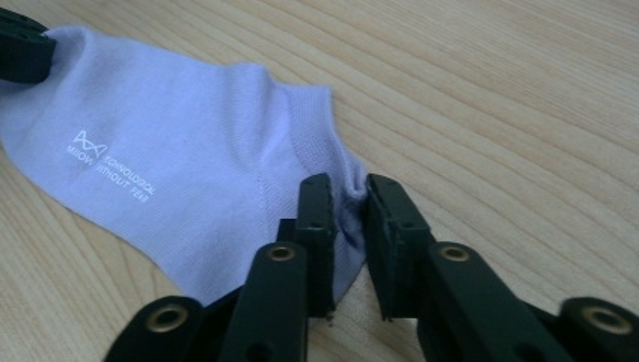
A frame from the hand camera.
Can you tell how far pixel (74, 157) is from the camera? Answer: 12.8cm.
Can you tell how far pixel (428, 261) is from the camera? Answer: 6.9cm.
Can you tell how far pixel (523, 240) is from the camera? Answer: 10.4cm.
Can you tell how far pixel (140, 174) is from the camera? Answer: 12.4cm.
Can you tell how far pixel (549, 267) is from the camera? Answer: 9.9cm.
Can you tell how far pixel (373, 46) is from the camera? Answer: 14.7cm.
